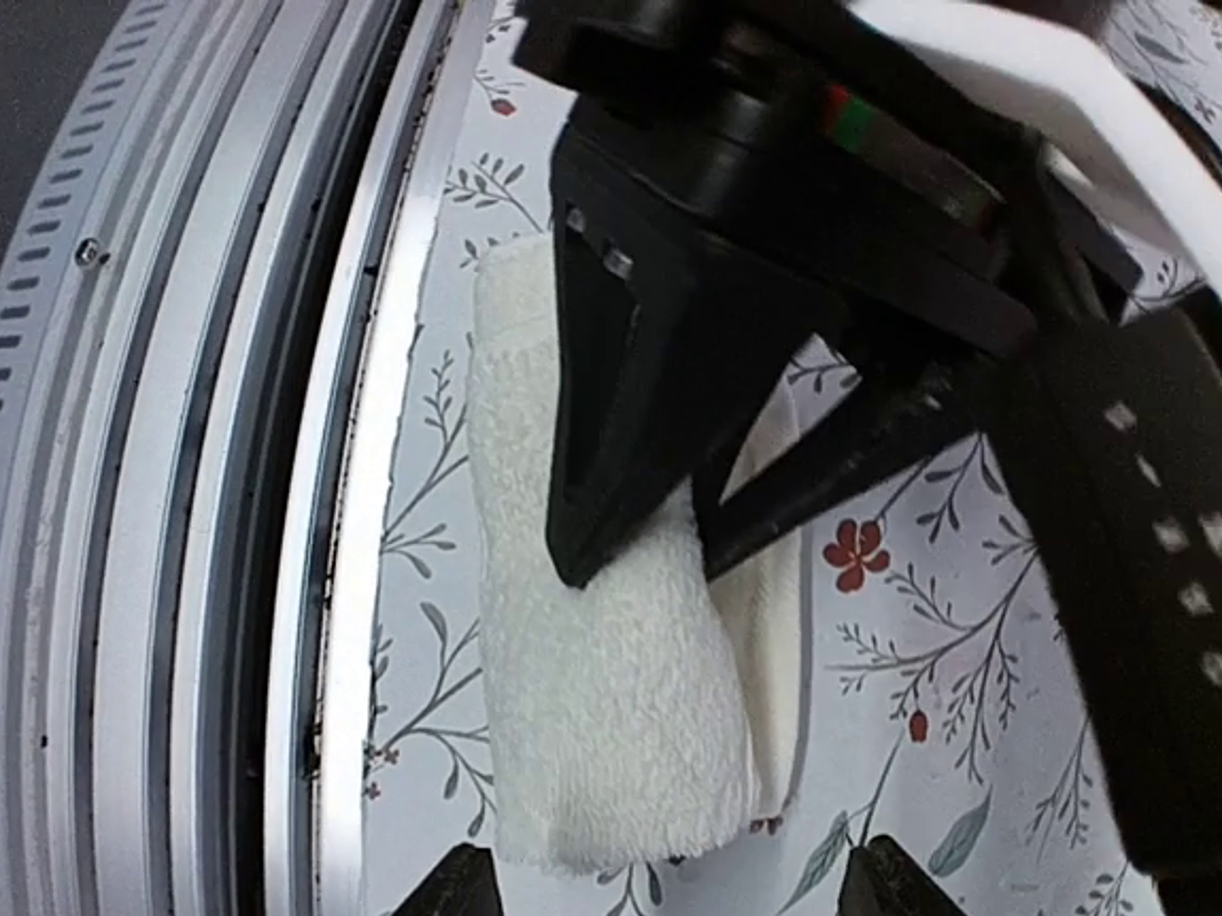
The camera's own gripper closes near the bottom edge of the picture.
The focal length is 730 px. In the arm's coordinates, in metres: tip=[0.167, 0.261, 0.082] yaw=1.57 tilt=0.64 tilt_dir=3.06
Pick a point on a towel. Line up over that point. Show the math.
Towel: pixel (642, 710)
Where the gripper would land: (663, 834)
Error right in the picture ≈ -0.003 m
Error up in the picture ≈ 0.023 m
Picture right, in the arm's axes = (cos(yaw), sin(yaw)) = (cos(1.57), sin(1.57)) = (0.001, 1.000)
Picture up, in the arm's axes = (-sin(yaw), cos(yaw)) = (-1.000, 0.001)
Move = error right × picture right + error up × picture up = -0.003 × (0.001, 1.000) + 0.023 × (-1.000, 0.001) = (-0.023, -0.003) m
Goal = tip + move = (0.167, 0.261) + (-0.023, -0.003) = (0.144, 0.258) m
Distance to move = √((-0.023)² + (-0.003)²) = 0.023 m
Lined up to begin with (within 0.02 m)? 0.023 ≥ 0.02, so no
